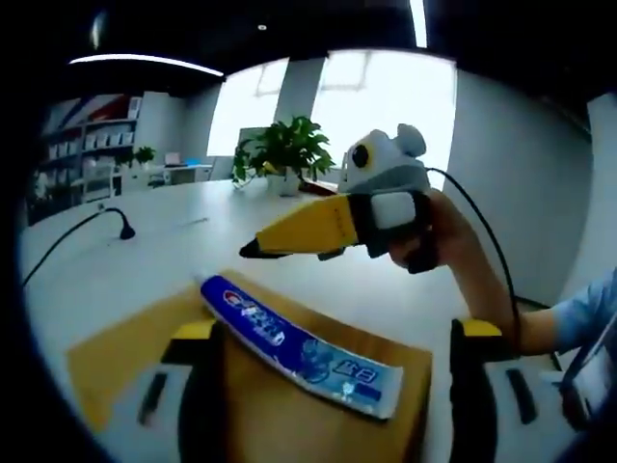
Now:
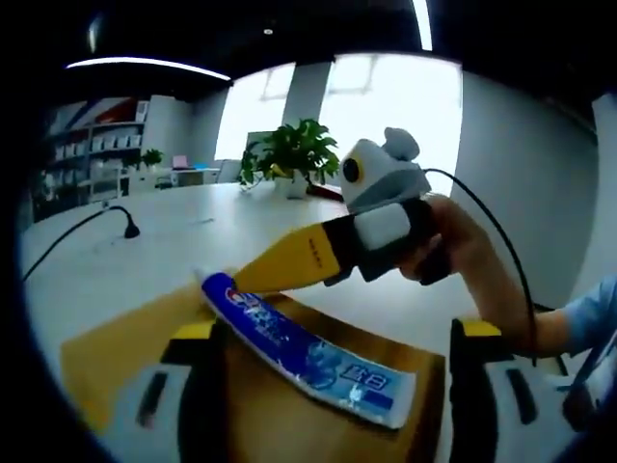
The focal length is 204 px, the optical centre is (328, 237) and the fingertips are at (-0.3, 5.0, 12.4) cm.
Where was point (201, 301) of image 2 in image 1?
[201, 304]
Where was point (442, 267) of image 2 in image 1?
[428, 262]
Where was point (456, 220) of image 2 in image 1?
[448, 214]
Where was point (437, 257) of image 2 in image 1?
[426, 249]
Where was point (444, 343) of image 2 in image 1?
[435, 341]
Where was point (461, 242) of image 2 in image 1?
[450, 237]
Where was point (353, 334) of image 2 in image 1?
[344, 331]
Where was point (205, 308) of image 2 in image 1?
[205, 310]
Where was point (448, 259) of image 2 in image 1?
[436, 253]
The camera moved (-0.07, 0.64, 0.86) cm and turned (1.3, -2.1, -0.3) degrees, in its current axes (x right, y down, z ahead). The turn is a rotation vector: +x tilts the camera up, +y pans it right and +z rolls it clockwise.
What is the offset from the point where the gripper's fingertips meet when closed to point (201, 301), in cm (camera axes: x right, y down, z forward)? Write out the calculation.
Match in image 1: (201, 304)
Lens distortion: too large to triangulate
Depth by eye ≈ 13.4 cm
Right of the camera ≈ -10.1 cm
Down from the camera ≈ 5.1 cm
Offset = (right, down, depth) - fingertips = (-10.1, 5.1, 13.4) - (-0.3, 5.0, 12.4) = (-9.8, 0.1, 1.0) cm
If I closed now, would that point be between the fingertips? no
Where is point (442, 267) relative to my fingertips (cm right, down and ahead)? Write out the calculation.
Match in image 1: (428, 262)
Lens distortion: too large to triangulate
Depth by eye ≈ 15.4 cm
Right of the camera ≈ 9.7 cm
Down from the camera ≈ 2.6 cm
Offset = (right, down, depth) - fingertips = (9.7, 2.6, 15.4) - (-0.3, 5.0, 12.4) = (10.0, -2.4, 3.0) cm
If I closed now, would that point be between the fingertips? no
